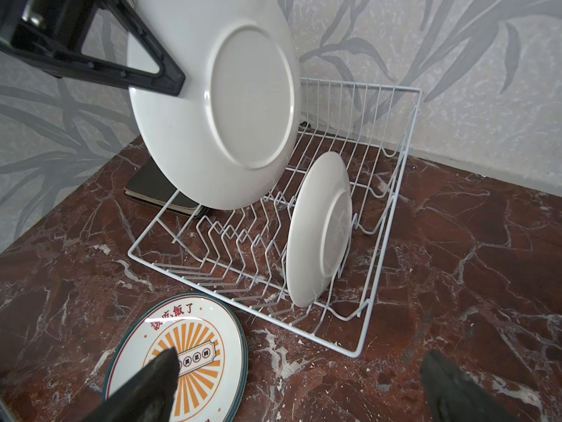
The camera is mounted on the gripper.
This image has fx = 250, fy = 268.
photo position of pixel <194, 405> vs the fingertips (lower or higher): Lower
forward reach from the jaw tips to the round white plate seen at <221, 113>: 5.5 inches
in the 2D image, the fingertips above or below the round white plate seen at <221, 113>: Below
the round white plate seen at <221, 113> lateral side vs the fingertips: Left
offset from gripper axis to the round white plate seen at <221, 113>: Left 2.2 inches and up 2.8 inches
